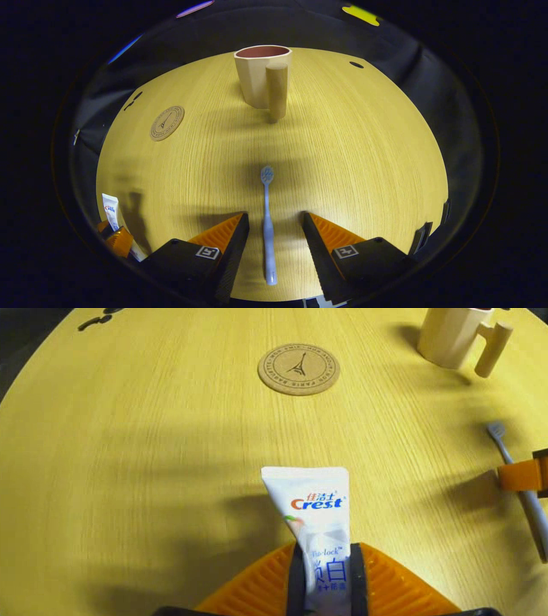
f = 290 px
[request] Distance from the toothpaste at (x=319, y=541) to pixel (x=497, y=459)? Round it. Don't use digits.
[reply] twenty-three centimetres
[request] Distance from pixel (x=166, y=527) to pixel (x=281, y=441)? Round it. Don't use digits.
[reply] thirteen centimetres
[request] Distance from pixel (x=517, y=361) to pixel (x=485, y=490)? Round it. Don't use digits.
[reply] thirty-one centimetres
